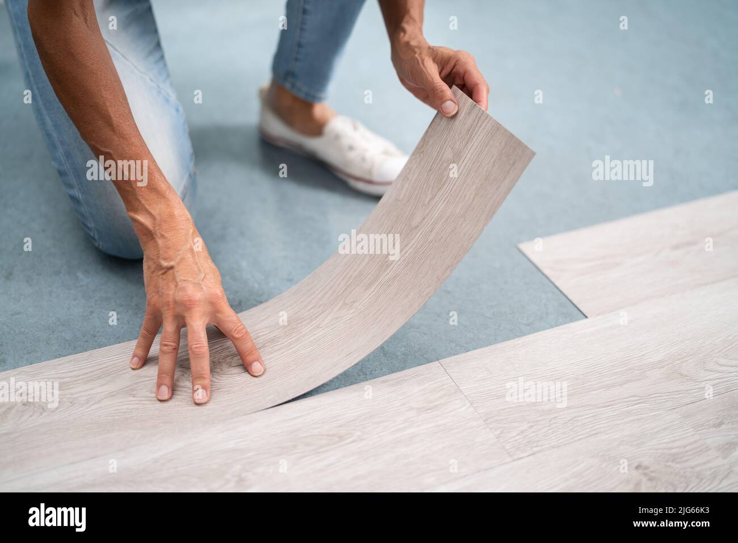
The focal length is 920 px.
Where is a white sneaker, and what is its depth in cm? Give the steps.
Location: (340, 150)
Endpoints: (259, 119), (399, 172)
Size in the image = sqrt((399 - 259)^2 + (172 - 119)^2) = 150 px
Physical size: about 22.0 cm
Depth = focal length * physical size / size in the image = 920 * 22.0 / 150 = 134.9 cm
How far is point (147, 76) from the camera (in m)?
1.187
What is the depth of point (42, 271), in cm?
116.6
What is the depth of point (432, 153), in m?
1.025
